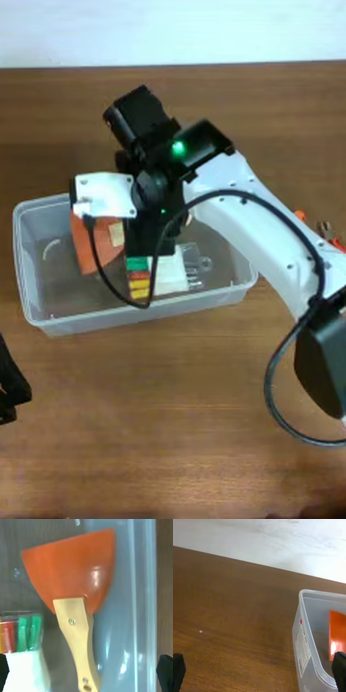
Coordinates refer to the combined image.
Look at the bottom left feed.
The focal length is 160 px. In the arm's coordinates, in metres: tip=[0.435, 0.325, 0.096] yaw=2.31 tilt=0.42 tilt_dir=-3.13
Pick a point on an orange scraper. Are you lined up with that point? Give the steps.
Orange scraper: pixel (72, 564)
Spot straight below the gripper: (62, 631)
Error right in the picture ≈ 0.008 m
Error up in the picture ≈ 0.066 m
Picture right, in the arm's axes = (cos(yaw), sin(yaw)) = (cos(2.31), sin(2.31)) = (-0.674, 0.739)
Picture up, in the arm's axes = (-sin(yaw), cos(yaw)) = (-0.739, -0.674)
Move = error right * picture right + error up * picture up = 0.008 * (-0.674, 0.739) + 0.066 * (-0.739, -0.674) = (-0.054, -0.039) m
New position = tip + move = (0.435, 0.325) + (-0.054, -0.039) = (0.381, 0.286) m
Length of the move = sqrt((-0.054)^2 + (-0.039)^2) = 0.067 m
Lined up (within 0.02 m)? 0.067 >= 0.02, so no
